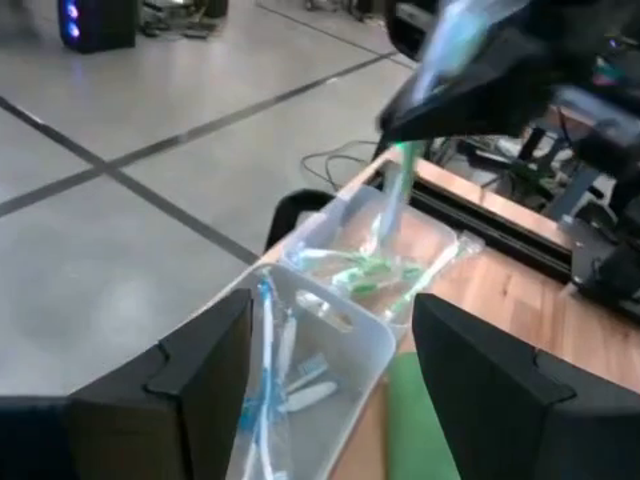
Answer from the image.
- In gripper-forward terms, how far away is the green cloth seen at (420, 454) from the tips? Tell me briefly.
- About 0.175 metres.
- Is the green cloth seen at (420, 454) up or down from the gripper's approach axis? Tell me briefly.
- You'd move down.
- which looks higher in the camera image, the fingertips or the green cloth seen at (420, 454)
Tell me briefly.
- The fingertips are higher in the camera image.
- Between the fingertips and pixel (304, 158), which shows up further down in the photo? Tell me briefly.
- In the photo, the fingertips appear further down.
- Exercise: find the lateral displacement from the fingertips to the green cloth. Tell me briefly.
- Should be 0.090 metres to the right.
